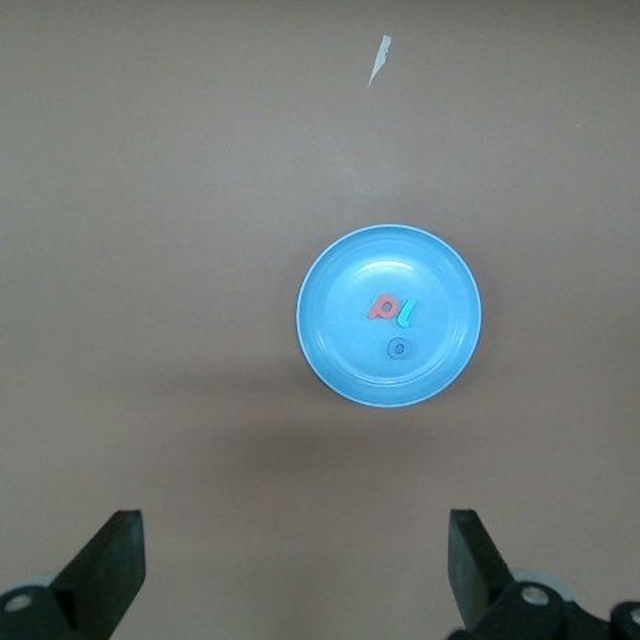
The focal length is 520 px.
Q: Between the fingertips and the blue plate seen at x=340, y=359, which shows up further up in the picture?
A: the blue plate seen at x=340, y=359
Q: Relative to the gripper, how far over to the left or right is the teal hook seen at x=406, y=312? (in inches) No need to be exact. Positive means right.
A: 4
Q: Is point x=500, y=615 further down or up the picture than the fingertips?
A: down
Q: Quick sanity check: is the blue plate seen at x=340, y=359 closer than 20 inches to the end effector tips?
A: yes
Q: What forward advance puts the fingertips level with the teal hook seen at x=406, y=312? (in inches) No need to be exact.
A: 16
